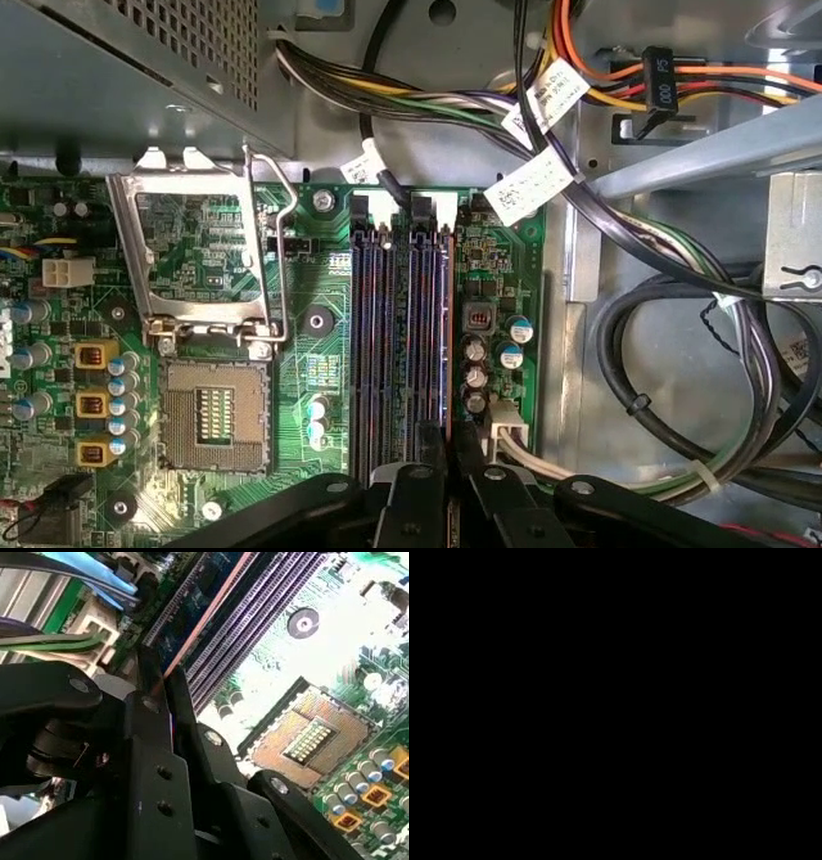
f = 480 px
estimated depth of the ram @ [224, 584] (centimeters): 16.0
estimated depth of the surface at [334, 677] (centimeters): 19.9
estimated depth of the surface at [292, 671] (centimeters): 19.4
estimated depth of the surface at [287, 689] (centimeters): 19.8
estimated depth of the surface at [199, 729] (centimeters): 12.7
